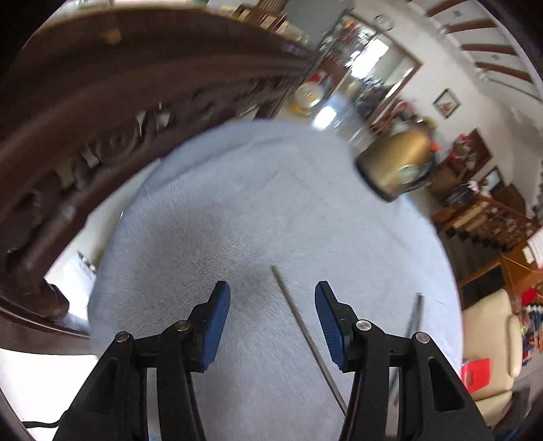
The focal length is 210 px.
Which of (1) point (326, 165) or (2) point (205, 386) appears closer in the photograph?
(2) point (205, 386)

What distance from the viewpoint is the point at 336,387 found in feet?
0.582

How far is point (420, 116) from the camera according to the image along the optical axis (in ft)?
9.572

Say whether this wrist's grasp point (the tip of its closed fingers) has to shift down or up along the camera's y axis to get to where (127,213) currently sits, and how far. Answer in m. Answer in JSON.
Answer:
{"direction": "up", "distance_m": 0.055}

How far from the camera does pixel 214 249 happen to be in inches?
8.25

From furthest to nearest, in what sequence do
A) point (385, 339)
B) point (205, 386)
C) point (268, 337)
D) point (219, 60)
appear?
1. point (219, 60)
2. point (268, 337)
3. point (205, 386)
4. point (385, 339)

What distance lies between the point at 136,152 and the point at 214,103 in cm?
17.4

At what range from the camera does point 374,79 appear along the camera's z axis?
3.025 metres

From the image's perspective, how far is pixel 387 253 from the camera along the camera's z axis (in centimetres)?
34.7

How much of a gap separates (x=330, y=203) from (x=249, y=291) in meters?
0.214

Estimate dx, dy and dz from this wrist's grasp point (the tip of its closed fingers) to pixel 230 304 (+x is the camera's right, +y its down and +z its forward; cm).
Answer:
(-3.7, 3.2, 5.6)

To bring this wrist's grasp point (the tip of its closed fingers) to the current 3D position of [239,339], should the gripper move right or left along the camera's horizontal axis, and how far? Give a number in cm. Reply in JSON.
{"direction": "left", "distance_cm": 2.8}

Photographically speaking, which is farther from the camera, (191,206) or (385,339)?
(191,206)

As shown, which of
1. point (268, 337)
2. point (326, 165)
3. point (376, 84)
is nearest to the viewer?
point (268, 337)

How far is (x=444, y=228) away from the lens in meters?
2.297

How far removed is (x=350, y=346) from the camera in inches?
2.53

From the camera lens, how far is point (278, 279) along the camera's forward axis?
8.78 inches

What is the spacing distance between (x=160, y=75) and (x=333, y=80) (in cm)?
435.0

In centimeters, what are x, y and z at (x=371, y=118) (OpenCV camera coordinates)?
(213.7, -241.5, 354.3)

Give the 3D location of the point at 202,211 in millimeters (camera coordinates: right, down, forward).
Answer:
(-77, -24, 226)

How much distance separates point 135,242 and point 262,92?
0.496m

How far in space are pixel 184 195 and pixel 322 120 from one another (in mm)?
2648

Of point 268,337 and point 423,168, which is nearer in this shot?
point 268,337

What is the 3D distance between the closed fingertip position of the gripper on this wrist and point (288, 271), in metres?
0.106

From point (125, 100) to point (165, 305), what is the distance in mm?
198

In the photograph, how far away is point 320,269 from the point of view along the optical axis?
0.257 m

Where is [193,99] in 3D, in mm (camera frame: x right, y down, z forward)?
(-113, -195, 245)
